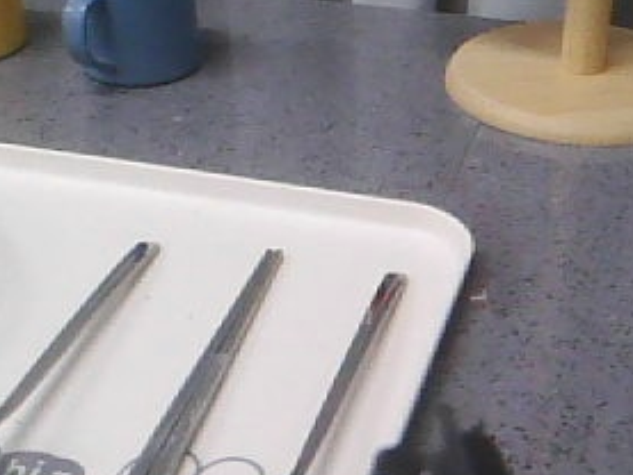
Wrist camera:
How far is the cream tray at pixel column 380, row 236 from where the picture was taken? About 49.0 cm from the camera.
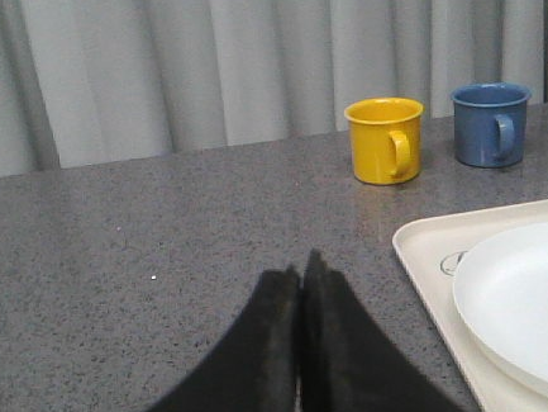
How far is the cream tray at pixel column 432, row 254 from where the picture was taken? About 47.7 cm from the camera.
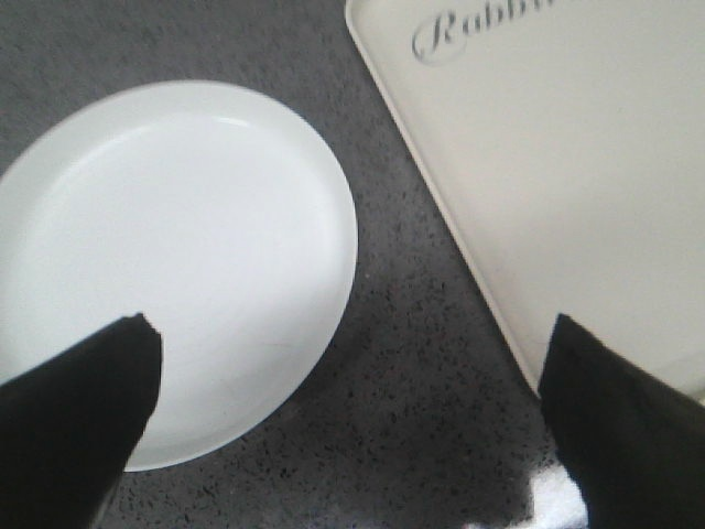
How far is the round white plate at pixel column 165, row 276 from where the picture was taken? About 26.2 cm from the camera.
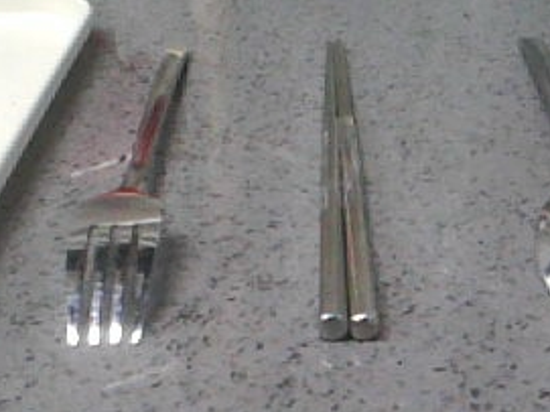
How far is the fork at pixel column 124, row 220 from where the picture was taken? About 25.9 cm from the camera.
